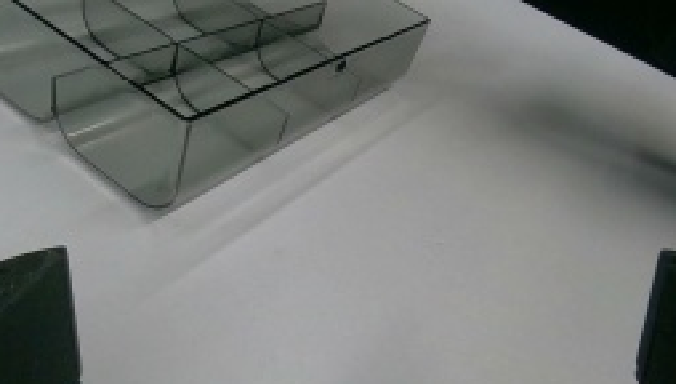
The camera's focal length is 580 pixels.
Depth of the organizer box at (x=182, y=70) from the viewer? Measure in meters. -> Around 0.245 m.
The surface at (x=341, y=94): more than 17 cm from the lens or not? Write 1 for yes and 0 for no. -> 1
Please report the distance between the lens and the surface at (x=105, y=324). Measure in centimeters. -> Roughly 16.3 cm.
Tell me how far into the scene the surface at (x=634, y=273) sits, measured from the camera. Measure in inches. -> 10.9 in, roughly.
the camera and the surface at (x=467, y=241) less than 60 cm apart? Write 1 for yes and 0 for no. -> 1
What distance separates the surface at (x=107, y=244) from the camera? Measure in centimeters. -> Roughly 18.5 cm from the viewpoint.
